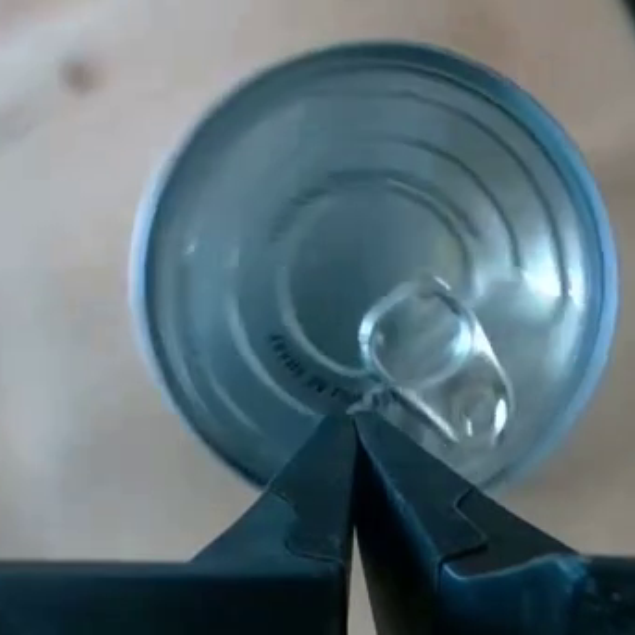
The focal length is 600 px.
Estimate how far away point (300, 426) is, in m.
0.130
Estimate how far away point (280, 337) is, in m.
0.131
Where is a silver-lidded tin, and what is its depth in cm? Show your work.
Location: (378, 169)
Opposite edges: (132, 258), (615, 269)
Size in the image = √((615 - 132)² + (269 - 258)²) = 483 px
Physical size ≈ 10.7 cm
Distance = focal length · physical size / size in the image = 600 · 10.7 / 483 = 13.3 cm
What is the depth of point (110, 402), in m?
0.137
